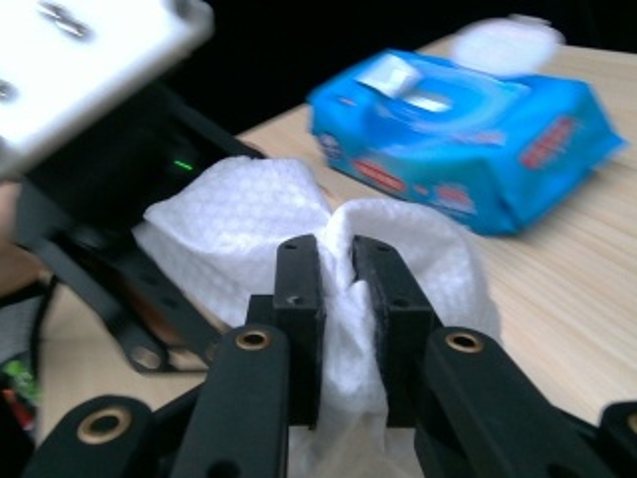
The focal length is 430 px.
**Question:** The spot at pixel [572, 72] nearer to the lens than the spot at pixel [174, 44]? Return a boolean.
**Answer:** false

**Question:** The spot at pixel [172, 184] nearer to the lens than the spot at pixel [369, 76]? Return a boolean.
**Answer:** true

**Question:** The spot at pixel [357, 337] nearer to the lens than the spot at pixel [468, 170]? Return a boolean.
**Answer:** true

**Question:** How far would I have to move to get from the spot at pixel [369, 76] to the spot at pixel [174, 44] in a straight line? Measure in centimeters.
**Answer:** 30.5 centimetres

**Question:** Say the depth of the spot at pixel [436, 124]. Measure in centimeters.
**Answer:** 31.7 centimetres

